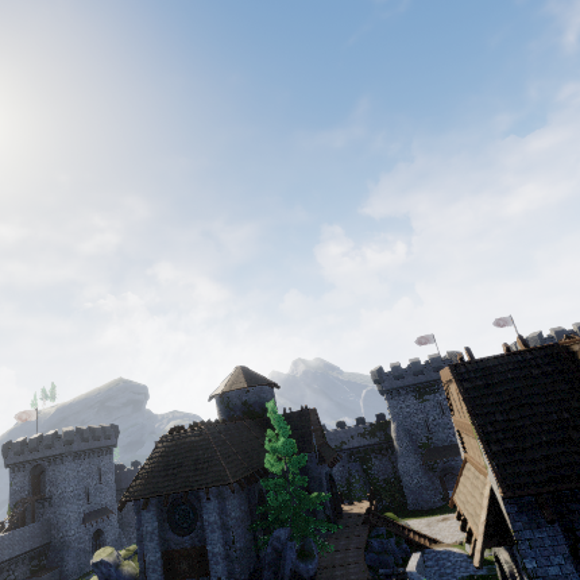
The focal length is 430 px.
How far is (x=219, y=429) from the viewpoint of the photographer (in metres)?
28.9

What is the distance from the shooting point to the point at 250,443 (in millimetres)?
31603

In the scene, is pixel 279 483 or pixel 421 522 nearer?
pixel 279 483

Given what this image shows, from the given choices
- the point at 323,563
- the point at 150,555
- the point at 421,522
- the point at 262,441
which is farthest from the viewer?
the point at 421,522

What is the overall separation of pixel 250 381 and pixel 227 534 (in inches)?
622

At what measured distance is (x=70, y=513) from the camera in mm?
54288

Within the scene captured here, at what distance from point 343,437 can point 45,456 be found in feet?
132

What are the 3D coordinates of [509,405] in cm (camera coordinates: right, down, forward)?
(579, 306, 1236)

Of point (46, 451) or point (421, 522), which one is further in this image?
point (46, 451)

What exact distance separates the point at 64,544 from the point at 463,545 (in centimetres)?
4627

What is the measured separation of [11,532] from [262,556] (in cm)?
3956

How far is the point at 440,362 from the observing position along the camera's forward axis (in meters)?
58.3

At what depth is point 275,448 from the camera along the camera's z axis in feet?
89.3

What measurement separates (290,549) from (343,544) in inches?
375

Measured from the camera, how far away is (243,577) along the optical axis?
23.8m

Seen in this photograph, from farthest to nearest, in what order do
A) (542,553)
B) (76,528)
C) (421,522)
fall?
(76,528) > (421,522) > (542,553)

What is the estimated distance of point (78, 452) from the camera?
57391mm

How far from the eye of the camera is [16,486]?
56.7m

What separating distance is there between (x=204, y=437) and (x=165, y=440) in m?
2.79

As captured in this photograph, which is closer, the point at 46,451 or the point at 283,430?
the point at 283,430

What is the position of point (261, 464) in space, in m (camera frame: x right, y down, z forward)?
(-2.16, 11.79, 29.96)

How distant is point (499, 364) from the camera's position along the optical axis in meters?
13.3

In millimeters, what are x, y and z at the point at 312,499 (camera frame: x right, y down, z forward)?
(1106, 12068, 25932)
